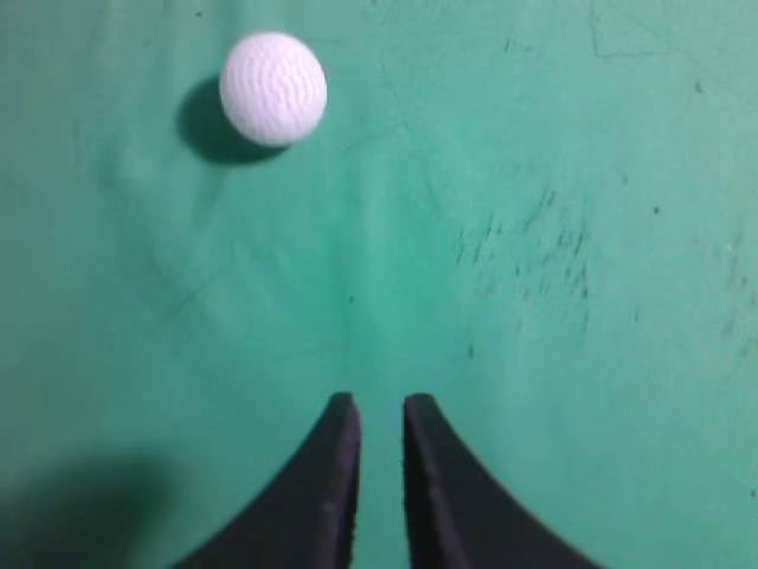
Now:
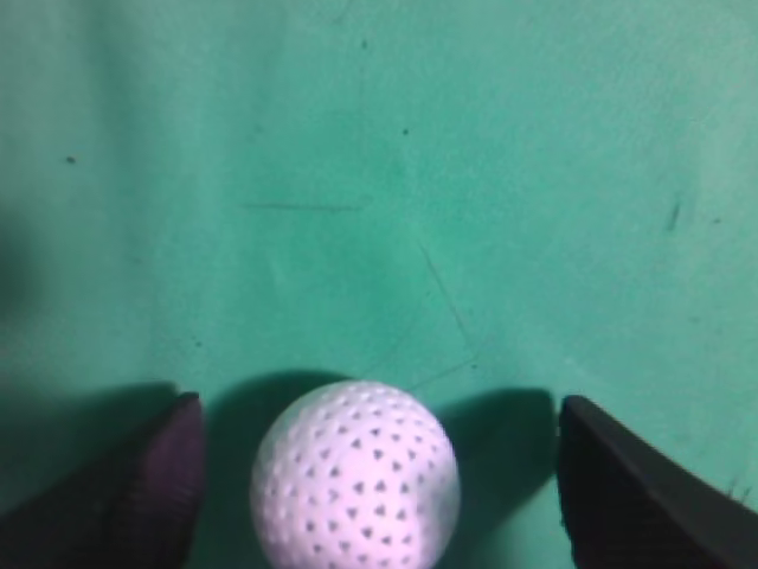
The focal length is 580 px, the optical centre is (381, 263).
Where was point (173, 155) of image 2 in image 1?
[243, 18]
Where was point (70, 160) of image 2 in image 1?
[186, 19]
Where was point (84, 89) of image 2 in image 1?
out of view
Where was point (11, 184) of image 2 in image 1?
[152, 30]
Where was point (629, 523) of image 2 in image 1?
on the gripper
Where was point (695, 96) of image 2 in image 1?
out of view
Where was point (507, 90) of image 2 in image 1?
out of view
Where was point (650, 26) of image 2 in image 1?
out of view
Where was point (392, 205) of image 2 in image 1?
[360, 46]
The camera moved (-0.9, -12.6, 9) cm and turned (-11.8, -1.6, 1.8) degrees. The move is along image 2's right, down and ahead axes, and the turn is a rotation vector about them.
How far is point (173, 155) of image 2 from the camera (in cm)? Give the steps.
Same point in image 1: (243, 18)
Lens distortion: small
With the camera's turn undone = (243, 18) rotated by (11.8, 1.6, -1.8) degrees = (234, -131)
Parallax in y = -131 - 155 = -286 px
Pixels from centre = -131 - 263 = -394 px
Depth = (focal length * move down - pixels from centre * move ahead) / parallax = (580 * (-12.6) - (-394) * 9) / (-286) = (-7308 - (-3546)) / (-286) = -3762 / (-286) = 13.2 cm
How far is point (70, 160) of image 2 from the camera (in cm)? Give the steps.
Same point in image 1: (186, 19)
Lens distortion: small
With the camera's turn undone = (186, 19) rotated by (11.8, 1.6, -1.8) degrees = (172, -127)
Parallax in y = -127 - 160 = -287 px
Pixels from centre = -127 - 263 = -390 px
Depth = (focal length * move down - pixels from centre * move ahead) / parallax = (580 * (-12.6) - (-390) * 9) / (-287) = (-7308 - (-3510)) / (-287) = -3798 / (-287) = 13.2 cm
